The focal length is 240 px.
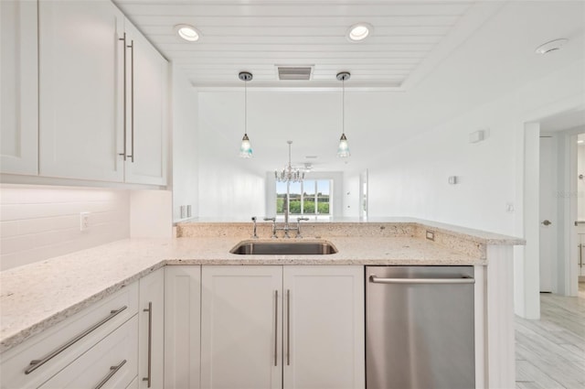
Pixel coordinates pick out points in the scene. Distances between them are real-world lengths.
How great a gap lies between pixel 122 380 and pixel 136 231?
1.15m

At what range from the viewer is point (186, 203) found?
2.18 m

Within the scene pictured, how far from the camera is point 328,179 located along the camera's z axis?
1089cm

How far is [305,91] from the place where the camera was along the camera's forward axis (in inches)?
92.4

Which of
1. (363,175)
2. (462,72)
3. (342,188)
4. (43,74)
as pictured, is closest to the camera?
(43,74)

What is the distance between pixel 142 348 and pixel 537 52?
10.8 feet

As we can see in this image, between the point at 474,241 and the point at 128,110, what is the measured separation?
215 cm

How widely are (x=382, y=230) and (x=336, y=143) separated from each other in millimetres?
3180

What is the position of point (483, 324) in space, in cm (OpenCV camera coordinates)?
(104, 71, 131)

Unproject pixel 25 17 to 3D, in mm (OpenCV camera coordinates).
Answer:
(-1007, -664, 902)

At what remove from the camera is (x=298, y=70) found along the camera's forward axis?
2.04 meters

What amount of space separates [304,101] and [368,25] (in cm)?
130

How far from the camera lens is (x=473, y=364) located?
1.30 metres

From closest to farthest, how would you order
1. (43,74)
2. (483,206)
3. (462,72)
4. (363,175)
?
(43,74) → (462,72) → (483,206) → (363,175)

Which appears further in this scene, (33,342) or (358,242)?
(358,242)

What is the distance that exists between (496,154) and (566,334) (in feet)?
6.21

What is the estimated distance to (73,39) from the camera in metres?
1.10

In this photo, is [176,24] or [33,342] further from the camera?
[176,24]

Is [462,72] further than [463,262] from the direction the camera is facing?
Yes

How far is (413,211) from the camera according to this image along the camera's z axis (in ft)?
15.8

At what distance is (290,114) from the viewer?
323 cm

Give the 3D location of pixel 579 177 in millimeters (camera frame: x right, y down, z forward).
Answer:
(4566, -276, 3807)

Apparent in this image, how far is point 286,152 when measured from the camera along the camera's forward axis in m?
5.93
